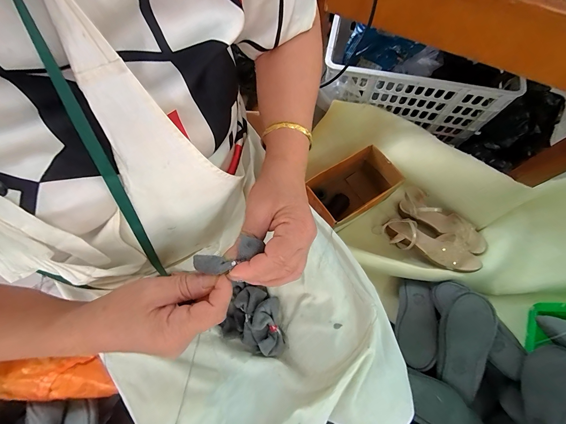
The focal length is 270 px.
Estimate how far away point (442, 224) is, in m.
0.741
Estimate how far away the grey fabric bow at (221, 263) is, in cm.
24.7
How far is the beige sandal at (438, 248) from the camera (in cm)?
73.3
